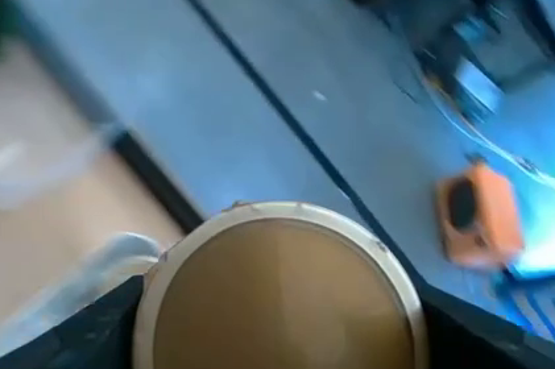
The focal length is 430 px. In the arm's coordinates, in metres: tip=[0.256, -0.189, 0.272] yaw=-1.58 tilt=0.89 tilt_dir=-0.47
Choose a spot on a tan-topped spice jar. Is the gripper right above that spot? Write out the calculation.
Tan-topped spice jar: pixel (280, 334)
Going straight down, the gripper lands at: (273, 298)
Offset right in the picture ≈ -0.011 m
Offset up in the picture ≈ -0.012 m
Picture right, in the arm's axes = (cos(yaw), sin(yaw)) = (cos(-1.58), sin(-1.58)) = (-0.009, -1.000)
Picture up, in the arm's axes = (-sin(yaw), cos(yaw)) = (1.000, -0.009)
Move = offset right × picture right + offset up × picture up = -0.011 × (-0.009, -1.000) + (-0.012) × (1.000, -0.009) = (-0.012, 0.011) m
Goal = tip + move = (0.256, -0.189) + (-0.012, 0.011) = (0.244, -0.178) m
Length of the move = √((-0.012)² + 0.011²) = 0.016 m
Lined up (within 0.02 m)? 0.016 < 0.02, so yes
